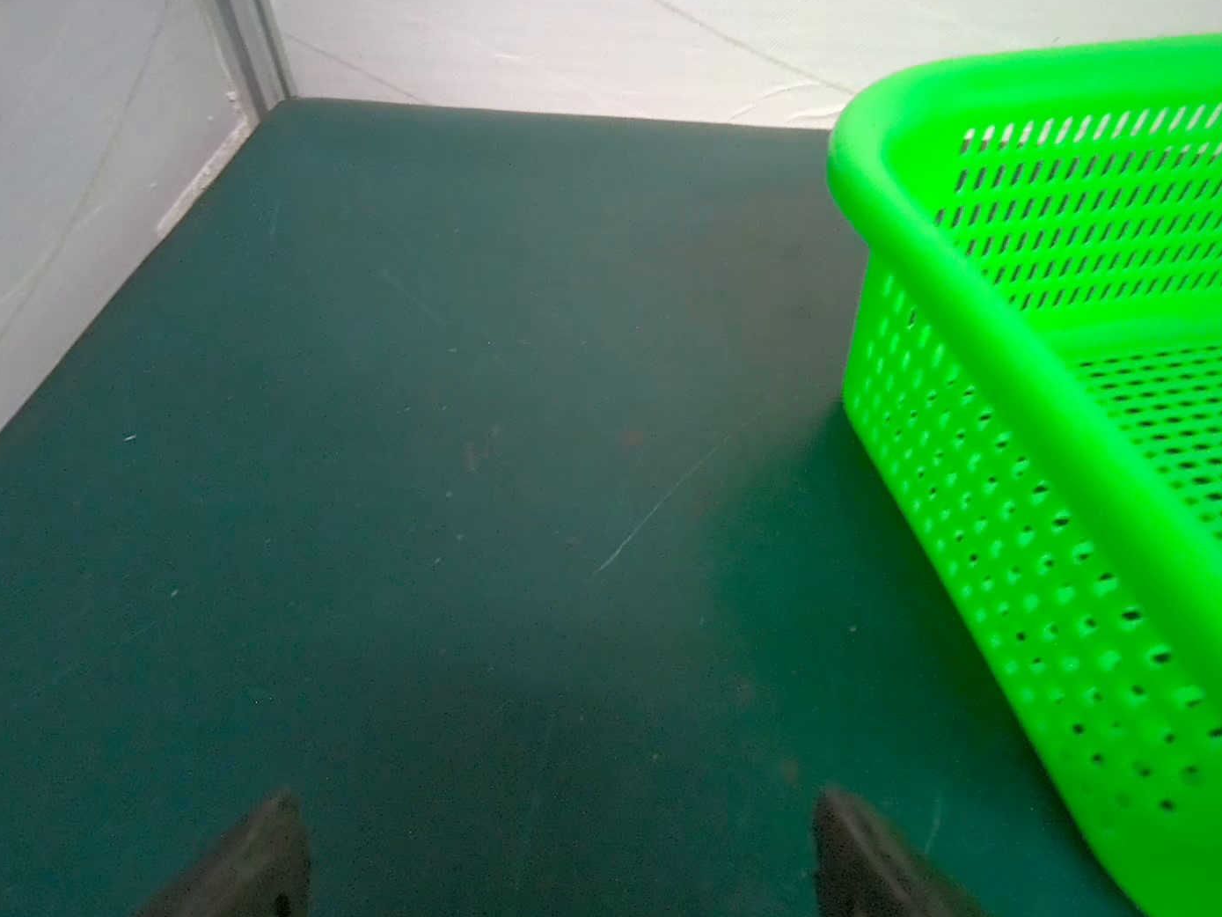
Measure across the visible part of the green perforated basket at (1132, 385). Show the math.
Actual size ≈ 23.0 cm
Edges: (1123, 45), (1123, 888)
Apparent size = 888 - 45 = 843 px
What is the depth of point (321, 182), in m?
0.341
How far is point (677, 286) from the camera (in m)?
0.281
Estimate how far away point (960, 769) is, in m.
0.161
